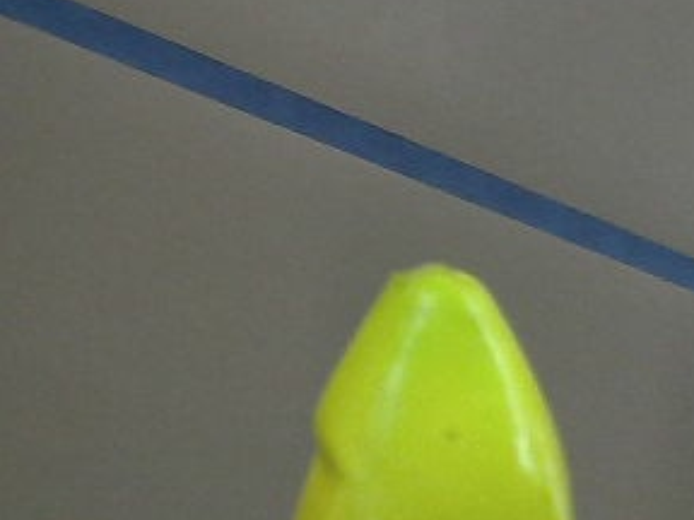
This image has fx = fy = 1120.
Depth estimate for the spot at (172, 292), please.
Its depth is about 27.9 cm.
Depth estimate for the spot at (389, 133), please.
Its depth is about 30.6 cm.
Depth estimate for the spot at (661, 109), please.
Its depth is about 35.1 cm.
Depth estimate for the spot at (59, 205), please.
Its depth is about 26.5 cm.
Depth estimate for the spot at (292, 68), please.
Its depth is about 29.3 cm.
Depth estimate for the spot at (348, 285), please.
Its depth is about 30.1 cm.
